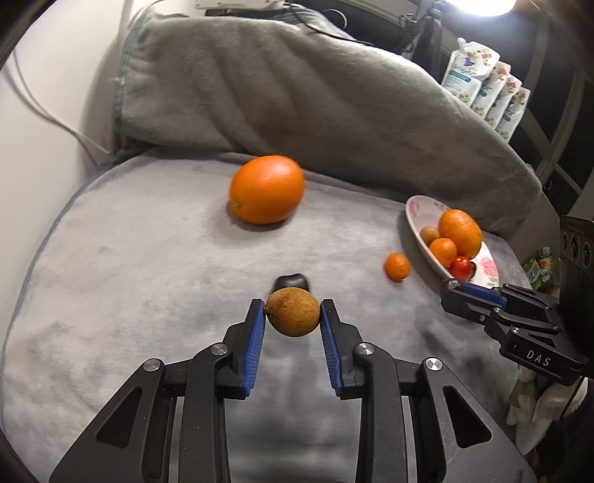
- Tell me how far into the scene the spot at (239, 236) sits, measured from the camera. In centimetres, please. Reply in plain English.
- Around 20.1 cm.
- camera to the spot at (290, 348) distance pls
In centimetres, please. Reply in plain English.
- Maybe 14.6 cm.
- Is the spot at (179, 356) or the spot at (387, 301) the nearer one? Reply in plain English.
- The spot at (179, 356) is closer to the camera.
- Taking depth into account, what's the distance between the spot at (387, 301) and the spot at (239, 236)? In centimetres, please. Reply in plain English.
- Roughly 14.7 cm.
